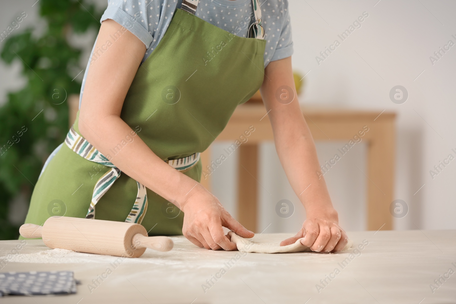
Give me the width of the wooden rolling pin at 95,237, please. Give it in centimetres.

6.7

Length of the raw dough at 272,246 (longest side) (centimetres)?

26.4

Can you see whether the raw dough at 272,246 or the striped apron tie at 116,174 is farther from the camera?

striped apron tie

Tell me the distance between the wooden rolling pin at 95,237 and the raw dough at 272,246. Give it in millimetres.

388

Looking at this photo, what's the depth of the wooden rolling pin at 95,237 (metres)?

1.378

